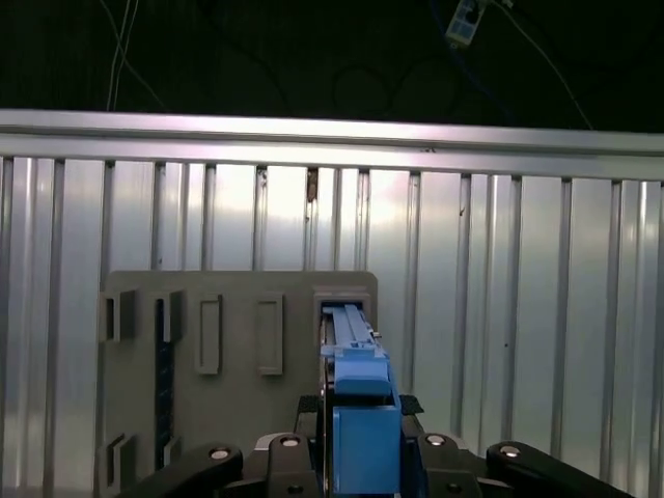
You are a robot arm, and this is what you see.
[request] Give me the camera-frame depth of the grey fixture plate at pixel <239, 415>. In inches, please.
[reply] 12.2 inches, roughly.
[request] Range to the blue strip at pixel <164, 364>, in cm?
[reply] Roughly 29.9 centimeters.
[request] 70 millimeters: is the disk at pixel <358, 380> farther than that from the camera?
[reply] yep
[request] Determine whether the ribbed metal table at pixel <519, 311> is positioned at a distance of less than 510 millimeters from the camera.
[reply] yep
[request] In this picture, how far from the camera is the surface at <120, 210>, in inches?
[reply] About 12.7 inches.
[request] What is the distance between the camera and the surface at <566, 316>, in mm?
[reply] It's 323 millimeters away.
